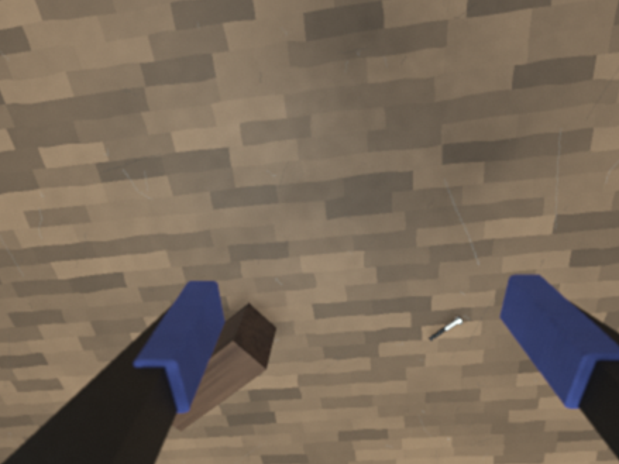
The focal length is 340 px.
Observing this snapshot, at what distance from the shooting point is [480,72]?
0.15 m

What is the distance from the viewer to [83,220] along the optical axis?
189 mm

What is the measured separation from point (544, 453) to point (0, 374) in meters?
0.37

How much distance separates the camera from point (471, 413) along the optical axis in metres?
0.22

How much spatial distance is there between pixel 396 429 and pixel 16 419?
0.27 m

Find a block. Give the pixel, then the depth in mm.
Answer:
(231,361), 174 mm

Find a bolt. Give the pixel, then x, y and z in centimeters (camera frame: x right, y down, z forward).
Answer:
[447, 327], at (7.9, 5.5, 19.4)

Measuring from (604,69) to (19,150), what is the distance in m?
0.28

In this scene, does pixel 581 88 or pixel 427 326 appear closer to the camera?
pixel 581 88

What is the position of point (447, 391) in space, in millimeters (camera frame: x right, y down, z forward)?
(88, 102, 216)

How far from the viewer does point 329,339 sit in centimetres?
20.7

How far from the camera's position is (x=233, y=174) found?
0.17m

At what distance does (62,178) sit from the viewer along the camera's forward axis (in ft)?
0.59

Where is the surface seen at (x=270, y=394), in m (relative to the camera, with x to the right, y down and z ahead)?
(-0.026, 0.107, 0.226)

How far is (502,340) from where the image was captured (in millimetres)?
200

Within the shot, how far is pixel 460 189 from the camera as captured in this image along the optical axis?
0.17m

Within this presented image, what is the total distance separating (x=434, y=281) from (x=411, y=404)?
91mm

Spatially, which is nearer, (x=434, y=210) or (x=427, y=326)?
(x=434, y=210)
